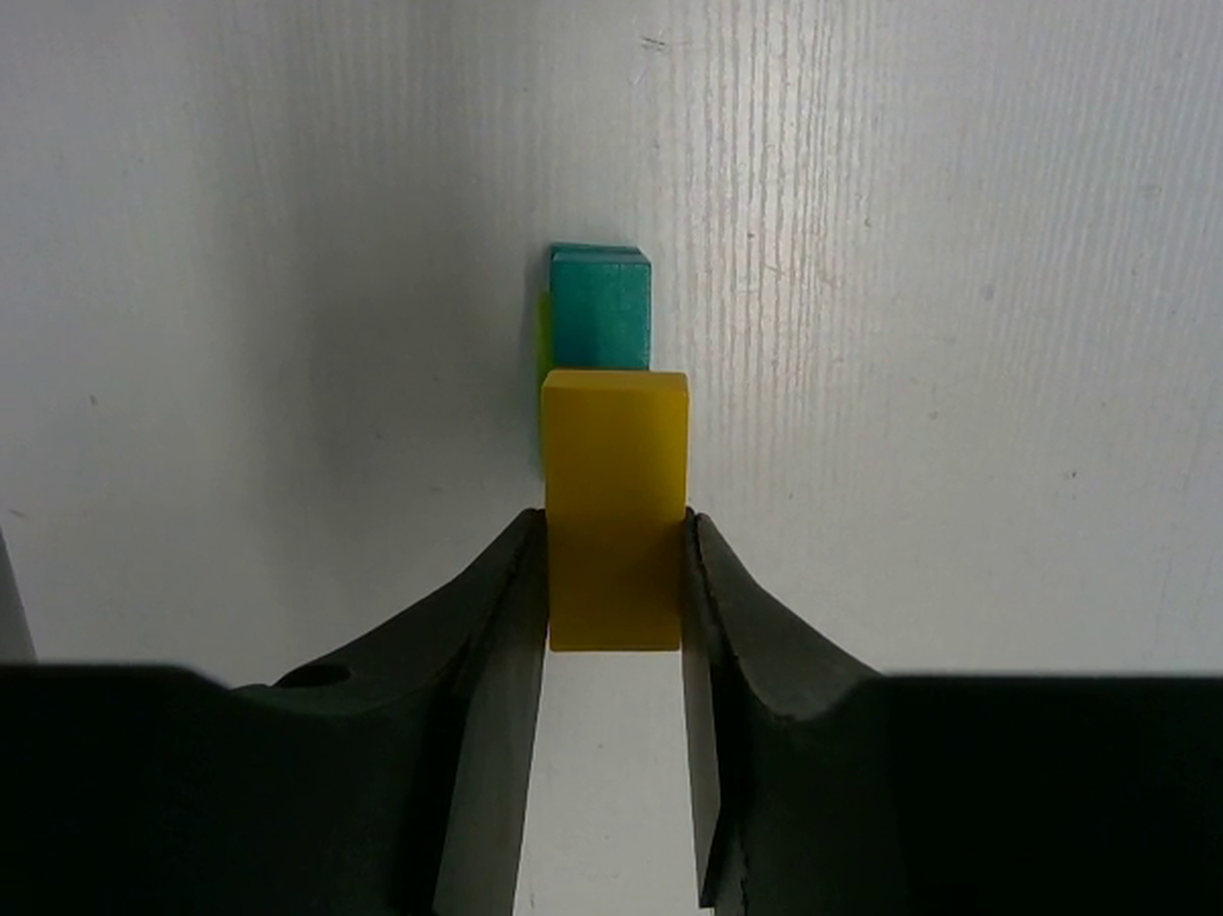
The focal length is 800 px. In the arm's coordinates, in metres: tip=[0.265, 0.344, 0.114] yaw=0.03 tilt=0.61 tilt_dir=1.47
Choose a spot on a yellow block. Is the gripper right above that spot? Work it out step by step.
Yellow block: pixel (613, 422)
Going straight down, the gripper lands at: (618, 528)
Gap right in the picture ≈ 0.000 m
Gap up in the picture ≈ 0.022 m
Picture right, in the arm's axes = (cos(yaw), sin(yaw)) = (cos(0.03), sin(0.03)) = (1.000, 0.030)
Picture up, in the arm's axes = (-sin(yaw), cos(yaw)) = (-0.030, 1.000)
Move = gap right · picture right + gap up · picture up = 0.000 · (1.000, 0.030) + 0.022 · (-0.030, 1.000) = (-0.001, 0.022) m
New position = tip + move = (0.265, 0.344) + (-0.001, 0.022) = (0.264, 0.366) m
Length of the move = √((-0.001)² + 0.022²) = 0.022 m
Lined up (within 0.02 m)? 0.022 ≥ 0.02, so no
